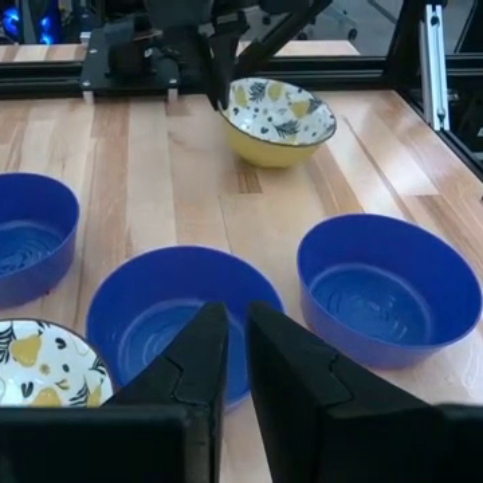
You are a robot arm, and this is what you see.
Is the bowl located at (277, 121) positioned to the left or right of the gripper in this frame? Right
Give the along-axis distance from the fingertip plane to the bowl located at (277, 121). Roughly 42.4cm
